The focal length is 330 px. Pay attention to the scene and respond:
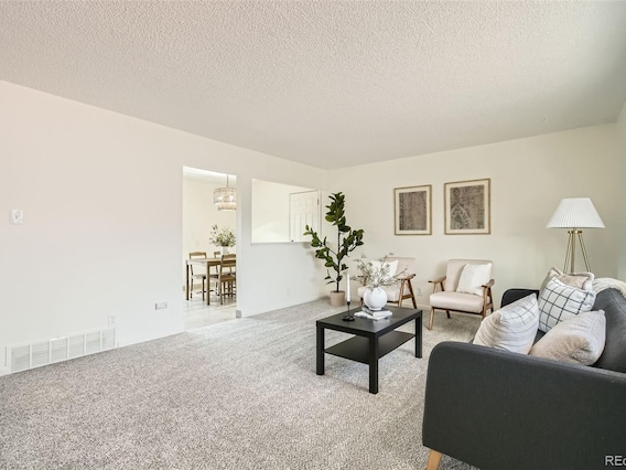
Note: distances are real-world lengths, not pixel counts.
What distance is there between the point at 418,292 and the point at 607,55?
3698mm

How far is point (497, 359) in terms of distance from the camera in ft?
4.40

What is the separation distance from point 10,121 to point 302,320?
3600mm

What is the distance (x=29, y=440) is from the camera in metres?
1.91

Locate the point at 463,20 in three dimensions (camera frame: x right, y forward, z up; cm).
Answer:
(91, 193, 129)

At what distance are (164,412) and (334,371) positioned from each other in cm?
131

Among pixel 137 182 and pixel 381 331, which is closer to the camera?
pixel 381 331

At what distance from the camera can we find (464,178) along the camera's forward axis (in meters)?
4.79

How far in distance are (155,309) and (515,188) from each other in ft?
15.9

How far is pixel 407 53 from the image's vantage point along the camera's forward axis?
2290mm

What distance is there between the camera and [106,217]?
3.45 metres

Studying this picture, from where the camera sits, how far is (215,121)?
3707 mm

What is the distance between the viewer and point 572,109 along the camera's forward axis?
3.31m

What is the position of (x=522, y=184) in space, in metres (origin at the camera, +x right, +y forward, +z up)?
(2.85, 4.33, 0.68)

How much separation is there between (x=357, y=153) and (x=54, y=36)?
12.4 ft

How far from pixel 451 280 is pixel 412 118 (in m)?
2.31

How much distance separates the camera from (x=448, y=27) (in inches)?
78.7

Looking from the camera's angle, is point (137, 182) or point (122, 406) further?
point (137, 182)

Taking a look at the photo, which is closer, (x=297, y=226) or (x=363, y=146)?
(x=363, y=146)

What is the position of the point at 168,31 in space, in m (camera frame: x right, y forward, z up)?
(-0.91, 2.09, 1.28)

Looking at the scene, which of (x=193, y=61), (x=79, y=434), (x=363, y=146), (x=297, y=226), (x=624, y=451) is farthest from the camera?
(x=297, y=226)

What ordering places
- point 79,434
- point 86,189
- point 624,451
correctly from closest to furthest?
point 624,451
point 79,434
point 86,189

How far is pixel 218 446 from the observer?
182cm
